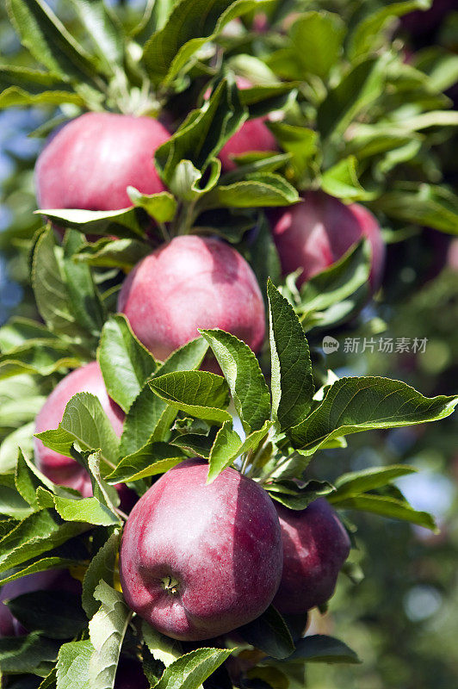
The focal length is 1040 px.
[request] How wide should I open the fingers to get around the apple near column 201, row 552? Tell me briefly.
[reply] Close to 73 millimeters.
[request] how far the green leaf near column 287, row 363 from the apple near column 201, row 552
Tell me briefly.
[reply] Around 99 millimeters.
